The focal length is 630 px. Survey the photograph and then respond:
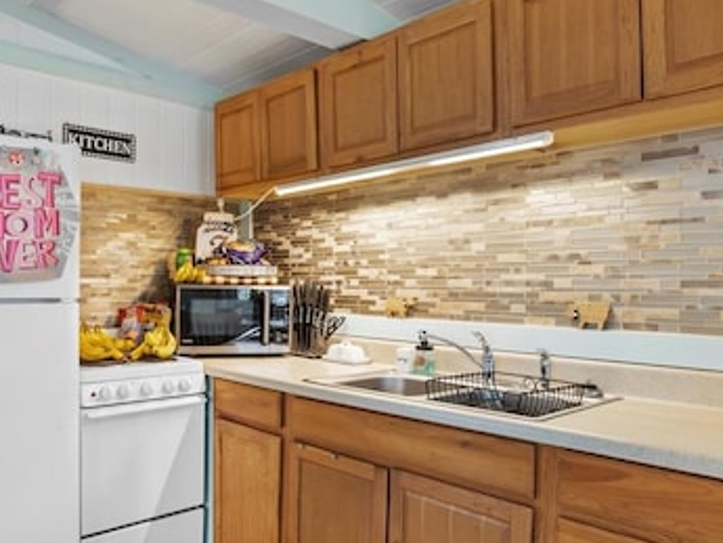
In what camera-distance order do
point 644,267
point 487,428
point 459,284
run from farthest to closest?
1. point 459,284
2. point 644,267
3. point 487,428

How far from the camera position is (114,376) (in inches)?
85.9

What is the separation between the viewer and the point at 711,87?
167 centimetres

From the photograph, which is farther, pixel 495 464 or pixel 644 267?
pixel 644 267

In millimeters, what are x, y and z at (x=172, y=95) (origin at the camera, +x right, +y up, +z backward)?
(-939, 870, -3031)

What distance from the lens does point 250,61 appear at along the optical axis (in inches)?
117

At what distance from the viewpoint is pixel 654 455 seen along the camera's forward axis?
1.41 metres

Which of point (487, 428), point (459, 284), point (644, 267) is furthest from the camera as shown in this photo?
point (459, 284)

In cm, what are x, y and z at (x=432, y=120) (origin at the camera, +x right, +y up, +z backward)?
(23, 51, -219)

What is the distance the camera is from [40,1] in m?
2.49

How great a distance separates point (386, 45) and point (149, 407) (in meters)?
1.59

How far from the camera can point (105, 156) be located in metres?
2.79

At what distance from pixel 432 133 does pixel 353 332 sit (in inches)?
41.9

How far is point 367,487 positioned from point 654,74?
138cm

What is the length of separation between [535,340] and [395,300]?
2.12 ft

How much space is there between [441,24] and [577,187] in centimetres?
70

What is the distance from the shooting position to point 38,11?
8.33 ft

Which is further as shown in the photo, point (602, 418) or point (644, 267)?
point (644, 267)

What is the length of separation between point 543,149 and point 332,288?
1205 mm

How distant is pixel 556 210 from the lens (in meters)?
2.27

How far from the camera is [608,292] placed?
215 cm

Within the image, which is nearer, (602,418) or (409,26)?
(602,418)

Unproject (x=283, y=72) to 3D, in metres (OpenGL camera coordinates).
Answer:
(-0.39, 0.97, -3.08)
